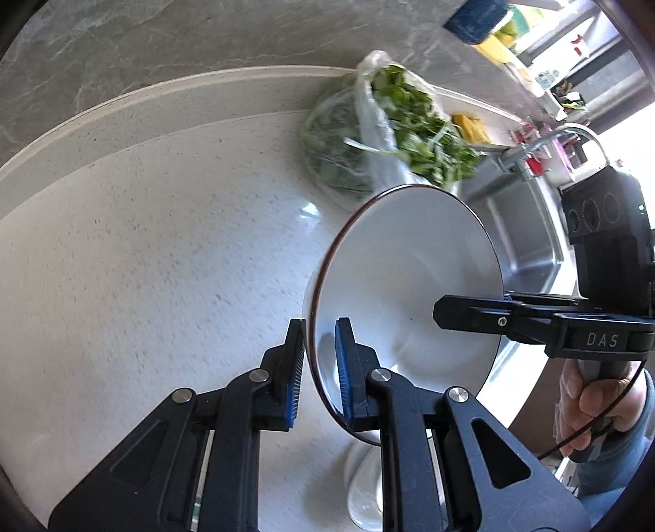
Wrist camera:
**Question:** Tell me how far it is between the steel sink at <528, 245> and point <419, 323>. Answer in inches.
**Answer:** Estimated: 42.4 in.

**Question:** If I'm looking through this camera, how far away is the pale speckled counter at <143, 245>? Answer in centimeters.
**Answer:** It's roughly 21.1 cm from the lens.

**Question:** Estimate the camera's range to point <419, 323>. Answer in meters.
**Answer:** I'd estimate 0.149 m.

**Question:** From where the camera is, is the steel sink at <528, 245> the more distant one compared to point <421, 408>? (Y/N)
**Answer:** Y

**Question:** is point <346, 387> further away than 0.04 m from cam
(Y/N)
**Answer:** Y

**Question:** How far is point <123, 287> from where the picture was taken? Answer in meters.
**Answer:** The camera is 0.193 m from point <123, 287>.

